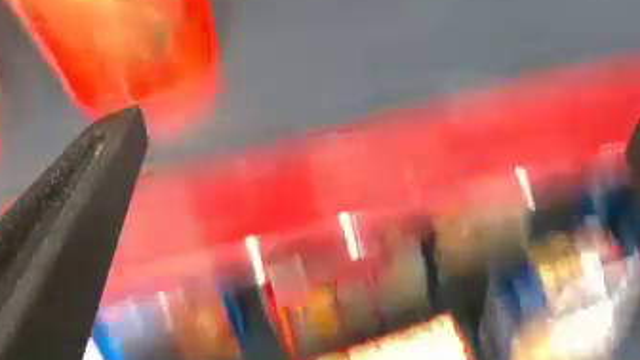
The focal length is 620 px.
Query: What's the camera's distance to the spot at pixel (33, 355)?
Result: 8 cm
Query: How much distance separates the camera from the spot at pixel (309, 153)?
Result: 23 cm
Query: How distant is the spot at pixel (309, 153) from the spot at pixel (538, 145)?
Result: 9 cm
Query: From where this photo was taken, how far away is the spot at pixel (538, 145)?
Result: 23 cm
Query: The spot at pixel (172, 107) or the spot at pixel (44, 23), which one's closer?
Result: the spot at pixel (44, 23)
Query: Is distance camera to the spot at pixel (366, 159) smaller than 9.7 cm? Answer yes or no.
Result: no
